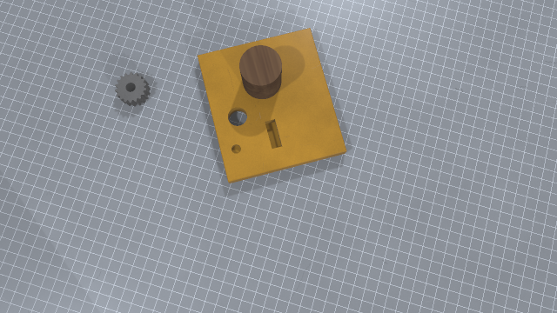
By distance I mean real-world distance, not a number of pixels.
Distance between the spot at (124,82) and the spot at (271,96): 11 centimetres
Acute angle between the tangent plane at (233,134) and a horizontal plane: 0°
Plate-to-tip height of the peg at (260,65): 3 centimetres
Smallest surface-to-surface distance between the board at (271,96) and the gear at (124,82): 4 centimetres
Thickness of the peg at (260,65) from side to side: 3 centimetres
